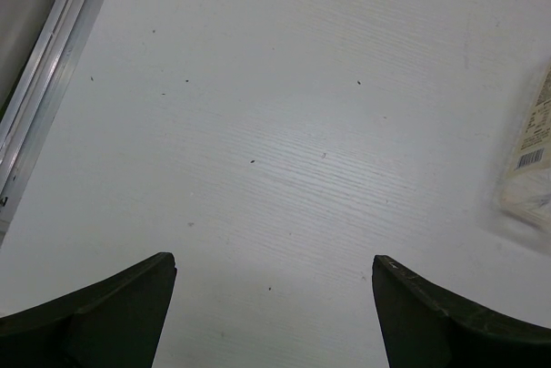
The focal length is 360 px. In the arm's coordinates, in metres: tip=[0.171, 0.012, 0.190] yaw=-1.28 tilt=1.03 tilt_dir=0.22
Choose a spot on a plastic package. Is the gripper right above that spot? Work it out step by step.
Plastic package: at (540, 195)
Spot straight below the gripper: (257, 267)
Offset right in the image: about 0.248 m
Offset up in the image: about 0.064 m
Image right, in the arm's axes = (cos(yaw), sin(yaw)) = (cos(-1.28), sin(-1.28)) = (0.287, -0.958)
Image up, in the arm's axes = (-sin(yaw), cos(yaw)) = (0.958, 0.287)
Move = offset right * image right + offset up * image up = 0.248 * (0.287, -0.958) + 0.064 * (0.958, 0.287) = (0.132, -0.219) m
Target = tip + move = (0.171, 0.012) + (0.132, -0.219) = (0.303, -0.207) m
Distance to move = sqrt(0.132^2 + (-0.219)^2) = 0.256 m
Lined up (within 0.02 m)? 0.256 >= 0.02, so no
